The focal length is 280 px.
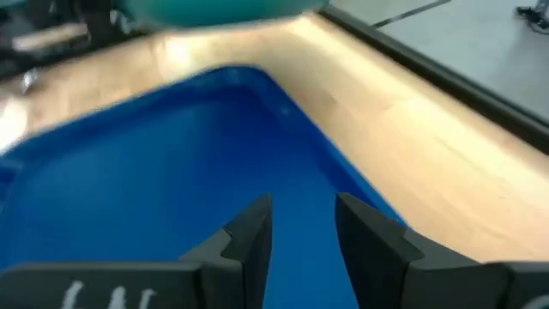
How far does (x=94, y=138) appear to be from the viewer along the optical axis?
352mm

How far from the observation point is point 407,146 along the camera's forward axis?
0.935 feet

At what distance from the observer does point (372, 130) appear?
12.05 inches

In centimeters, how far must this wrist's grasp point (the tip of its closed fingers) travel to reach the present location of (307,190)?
15.8

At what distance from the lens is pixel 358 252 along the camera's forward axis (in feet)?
0.27

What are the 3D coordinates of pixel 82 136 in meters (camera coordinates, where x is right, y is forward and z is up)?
(-0.250, 0.354, 0.026)

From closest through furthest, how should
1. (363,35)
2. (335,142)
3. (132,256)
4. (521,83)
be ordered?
(132,256) → (335,142) → (363,35) → (521,83)

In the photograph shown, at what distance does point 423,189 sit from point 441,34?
2.28 m

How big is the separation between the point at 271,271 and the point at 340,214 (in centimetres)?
14.5

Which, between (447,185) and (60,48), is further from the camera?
(60,48)

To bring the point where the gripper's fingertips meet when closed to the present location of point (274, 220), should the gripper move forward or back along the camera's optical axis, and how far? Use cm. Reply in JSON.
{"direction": "forward", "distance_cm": 13.9}

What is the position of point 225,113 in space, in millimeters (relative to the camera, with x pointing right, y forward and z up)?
(-65, 354, 54)

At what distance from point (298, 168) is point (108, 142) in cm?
24.3

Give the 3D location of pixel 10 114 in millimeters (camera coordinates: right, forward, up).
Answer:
(-402, 413, 62)

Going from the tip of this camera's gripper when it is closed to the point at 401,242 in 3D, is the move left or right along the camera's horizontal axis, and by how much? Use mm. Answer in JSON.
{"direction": "right", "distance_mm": 19}

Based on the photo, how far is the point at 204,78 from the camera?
0.39 metres

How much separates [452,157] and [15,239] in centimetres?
43.6

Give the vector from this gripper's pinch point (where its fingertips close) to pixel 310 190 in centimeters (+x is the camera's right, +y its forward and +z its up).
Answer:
(2.2, 15.6, -1.4)

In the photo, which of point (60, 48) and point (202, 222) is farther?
point (60, 48)

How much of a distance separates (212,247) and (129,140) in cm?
32.9

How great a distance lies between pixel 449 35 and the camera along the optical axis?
6.581ft

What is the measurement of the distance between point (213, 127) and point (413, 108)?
0.24m

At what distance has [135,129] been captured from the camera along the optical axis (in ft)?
1.17

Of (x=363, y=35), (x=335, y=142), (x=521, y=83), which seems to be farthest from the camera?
(x=521, y=83)

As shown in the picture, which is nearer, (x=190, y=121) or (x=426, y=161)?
(x=426, y=161)

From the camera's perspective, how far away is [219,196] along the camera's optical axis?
0.27m

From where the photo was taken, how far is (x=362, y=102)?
0.34m
